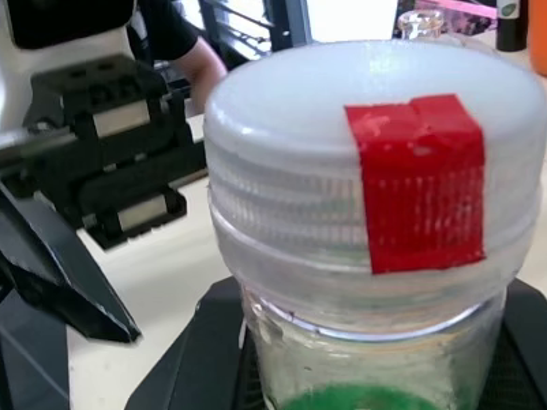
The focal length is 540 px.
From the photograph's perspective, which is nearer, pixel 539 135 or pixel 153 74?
pixel 539 135

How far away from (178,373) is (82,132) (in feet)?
0.427

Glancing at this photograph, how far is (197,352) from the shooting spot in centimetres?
6.4

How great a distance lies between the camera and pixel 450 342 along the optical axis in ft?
0.197

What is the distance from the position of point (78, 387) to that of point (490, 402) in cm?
29.1

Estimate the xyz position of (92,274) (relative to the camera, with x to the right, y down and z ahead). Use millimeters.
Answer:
(-45, 17, 136)

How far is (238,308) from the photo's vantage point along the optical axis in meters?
0.070

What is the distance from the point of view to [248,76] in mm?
66

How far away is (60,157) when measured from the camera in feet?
0.566

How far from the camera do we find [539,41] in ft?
1.882

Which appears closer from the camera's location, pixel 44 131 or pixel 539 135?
pixel 539 135

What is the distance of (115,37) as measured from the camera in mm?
184

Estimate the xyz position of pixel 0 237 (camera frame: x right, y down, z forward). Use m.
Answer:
(-0.075, 0.009, 0.150)

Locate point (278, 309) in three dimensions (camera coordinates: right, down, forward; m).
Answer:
(0.001, 0.012, 0.061)

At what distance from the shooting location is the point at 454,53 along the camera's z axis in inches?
2.78

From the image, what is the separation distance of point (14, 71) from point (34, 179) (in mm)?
35

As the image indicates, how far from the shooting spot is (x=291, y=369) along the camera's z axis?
0.215 feet

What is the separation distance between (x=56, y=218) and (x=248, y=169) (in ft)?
0.378

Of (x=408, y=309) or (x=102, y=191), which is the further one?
(x=102, y=191)

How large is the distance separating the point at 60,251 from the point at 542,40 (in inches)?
22.82

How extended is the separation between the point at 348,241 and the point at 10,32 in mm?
153
